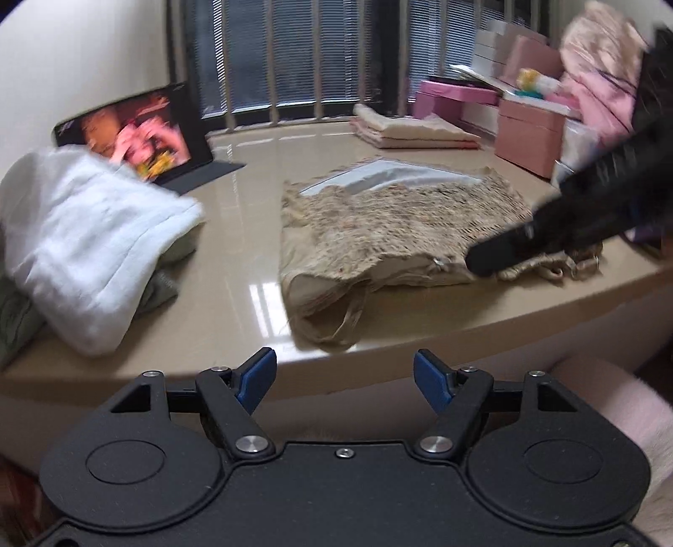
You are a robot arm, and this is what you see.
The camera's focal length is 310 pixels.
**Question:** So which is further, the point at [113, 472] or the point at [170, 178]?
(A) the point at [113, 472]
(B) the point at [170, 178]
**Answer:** B

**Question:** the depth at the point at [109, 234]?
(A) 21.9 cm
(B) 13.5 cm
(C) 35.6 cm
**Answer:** A

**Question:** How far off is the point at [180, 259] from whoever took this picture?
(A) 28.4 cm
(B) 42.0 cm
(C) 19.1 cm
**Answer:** A

